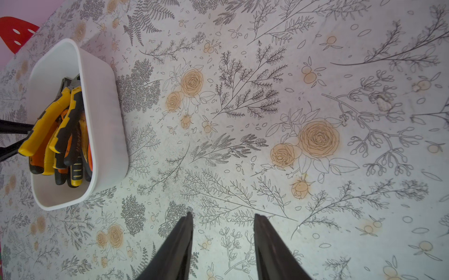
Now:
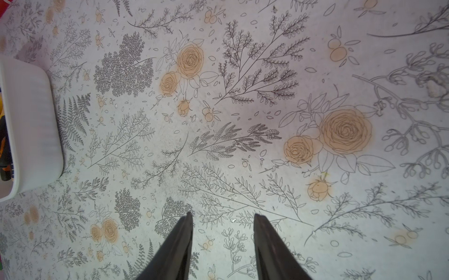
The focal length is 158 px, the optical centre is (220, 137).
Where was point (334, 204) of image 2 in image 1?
[313, 201]
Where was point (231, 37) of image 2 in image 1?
[226, 64]
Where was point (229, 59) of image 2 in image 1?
[224, 81]
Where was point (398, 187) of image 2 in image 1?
[363, 183]
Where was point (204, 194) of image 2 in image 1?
[203, 197]
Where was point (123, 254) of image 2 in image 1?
[127, 259]
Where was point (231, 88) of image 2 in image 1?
[226, 105]
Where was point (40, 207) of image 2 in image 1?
[47, 216]
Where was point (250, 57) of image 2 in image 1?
[241, 79]
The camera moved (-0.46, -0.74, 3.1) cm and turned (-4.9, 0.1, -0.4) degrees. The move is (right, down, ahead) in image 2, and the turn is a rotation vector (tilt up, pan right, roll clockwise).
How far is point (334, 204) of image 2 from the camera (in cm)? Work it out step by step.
Match in image 1: (313, 201)
Lens distortion: small
Corrected for the turn = (313, 201) rotated by (4.9, -0.1, 0.4) degrees = (309, 186)
Shift in x = 309 - 334 = -25 px
Pixels from centre = 309 - 220 = 89 px
Depth = (focal length · move right - pixels from centre · move ahead) / shift = (158 · (-0.46) - 89 · 3.1) / (-25) = (-72.68 - 275.9) / (-25) = -348.58 / (-25) = 13.9 cm
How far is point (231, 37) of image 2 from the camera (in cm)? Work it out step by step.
Match in image 1: (226, 64)
Lens distortion: small, but non-square pixels can throw off triangulation
Depth by eye ≈ 17.9 cm
